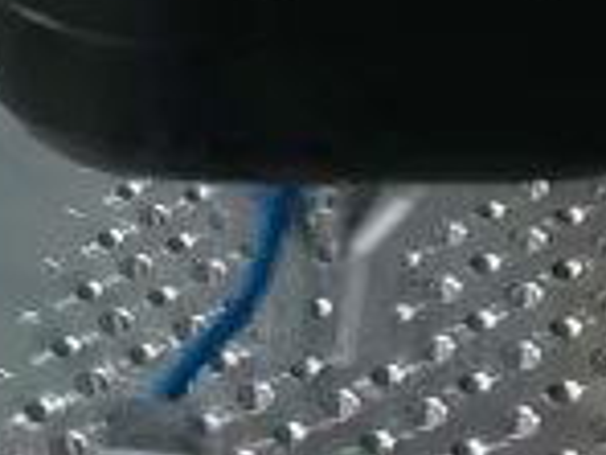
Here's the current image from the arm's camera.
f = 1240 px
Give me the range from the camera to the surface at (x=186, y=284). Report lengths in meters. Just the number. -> 0.317
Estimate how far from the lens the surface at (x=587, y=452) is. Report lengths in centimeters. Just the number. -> 27.5
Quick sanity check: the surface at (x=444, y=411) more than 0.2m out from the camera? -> Yes.
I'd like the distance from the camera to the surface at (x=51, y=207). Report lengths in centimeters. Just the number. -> 34.6
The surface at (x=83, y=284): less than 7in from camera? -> No.
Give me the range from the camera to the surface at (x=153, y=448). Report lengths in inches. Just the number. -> 2.8
